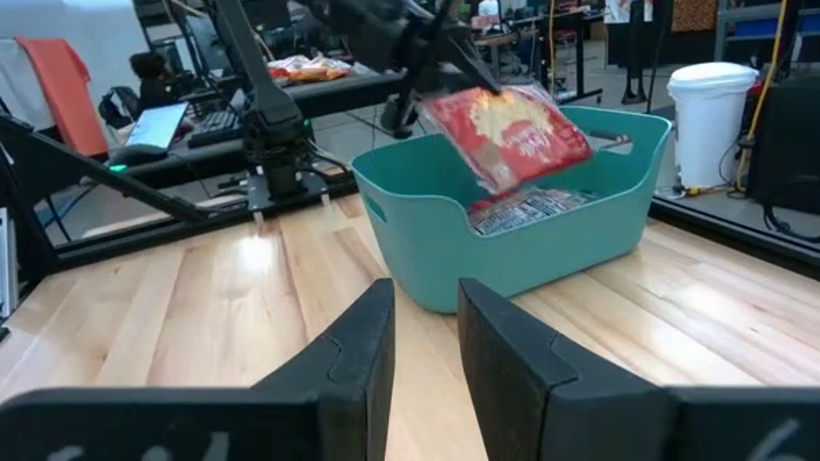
### teleop check: sideways distance from claw to the teal basket seen at 501,263? [m] Answer in JSON. Count right as positive.
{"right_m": 0.079}

### Depth reading at the teal basket seen at 501,263? [m] Answer in JSON.
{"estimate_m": 0.351}

